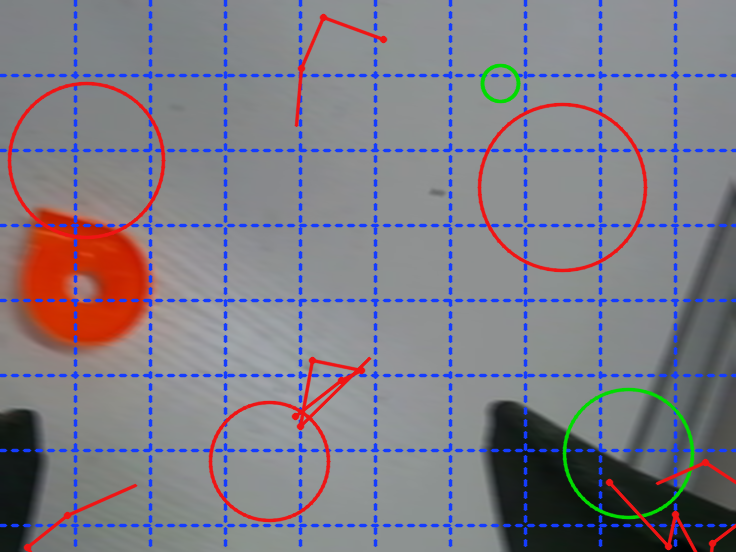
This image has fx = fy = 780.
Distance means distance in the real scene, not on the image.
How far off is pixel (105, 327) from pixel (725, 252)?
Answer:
365 millimeters
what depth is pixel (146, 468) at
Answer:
300 millimeters
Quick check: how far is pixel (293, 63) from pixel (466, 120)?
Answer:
92 millimeters
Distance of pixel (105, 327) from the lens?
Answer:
283 millimeters
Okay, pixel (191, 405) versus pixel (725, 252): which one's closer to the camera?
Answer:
Pixel (191, 405)
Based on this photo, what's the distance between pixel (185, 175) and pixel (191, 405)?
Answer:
96 millimeters
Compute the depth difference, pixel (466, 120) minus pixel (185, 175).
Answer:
68 millimeters
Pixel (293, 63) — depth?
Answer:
352 millimeters
